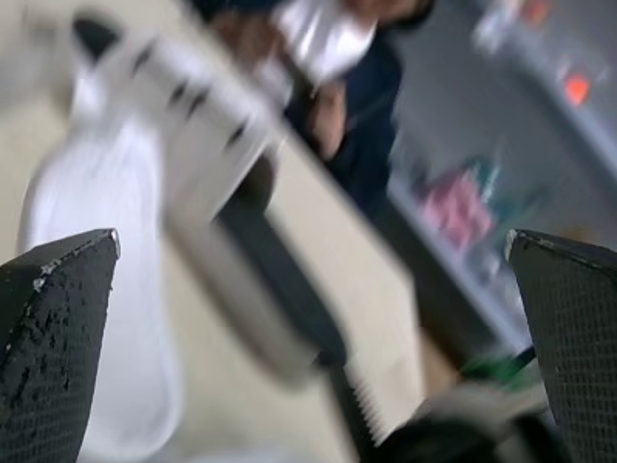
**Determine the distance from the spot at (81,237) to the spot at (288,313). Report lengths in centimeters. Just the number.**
24.8

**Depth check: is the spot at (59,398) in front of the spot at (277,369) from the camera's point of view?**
Yep.

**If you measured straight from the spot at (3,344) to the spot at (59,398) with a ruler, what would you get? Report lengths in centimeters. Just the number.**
1.6

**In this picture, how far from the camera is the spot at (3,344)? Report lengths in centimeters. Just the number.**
6.1

